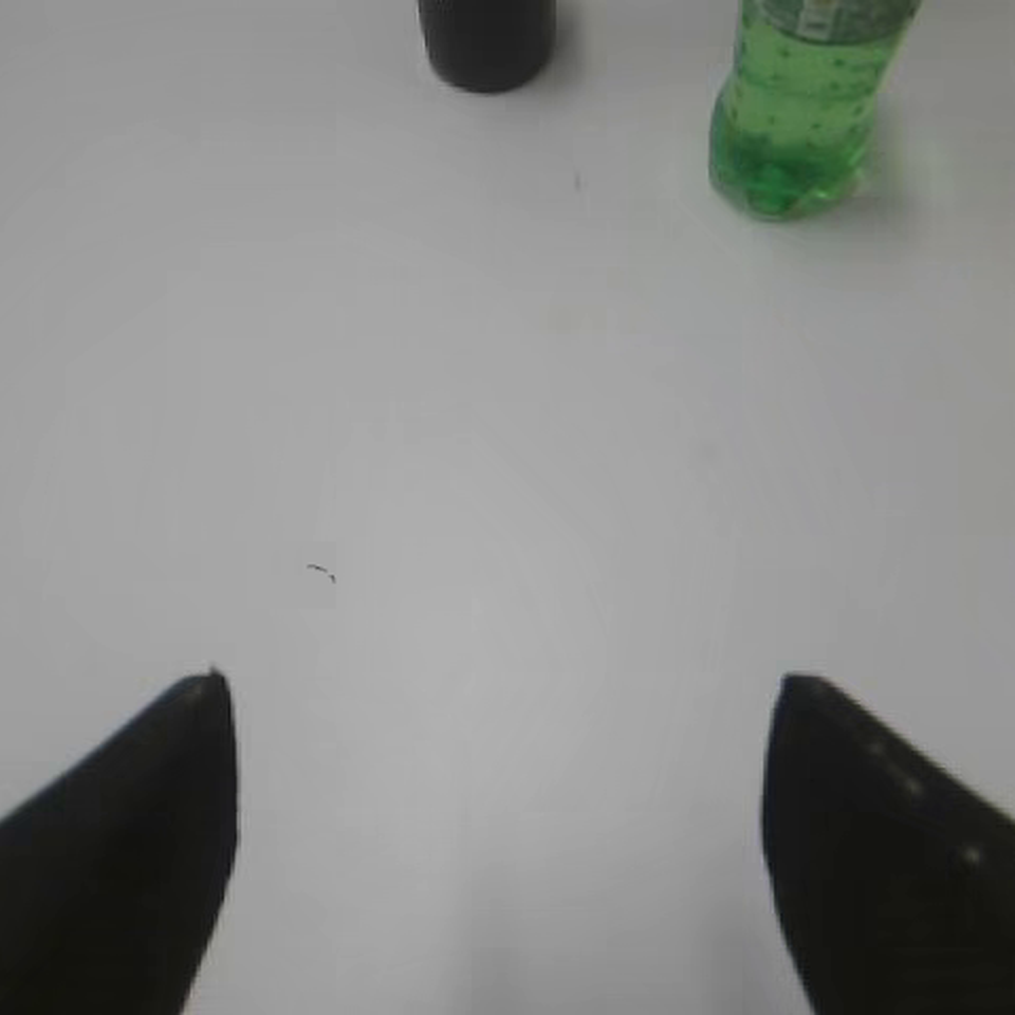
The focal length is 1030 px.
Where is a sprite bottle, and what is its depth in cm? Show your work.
Location: (794, 117)
Edge pixels: (729, 80), (872, 117)
Apparent size = √((872 − 729)² + (117 − 80)²) = 148 px
Real size ≈ 5.2 cm
Distance = focal length × real size ÷ apparent size = 1030 × 5.2 ÷ 148 = 36.2 cm
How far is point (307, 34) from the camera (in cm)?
47.7
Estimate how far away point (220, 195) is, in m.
0.441
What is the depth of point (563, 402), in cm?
38.9
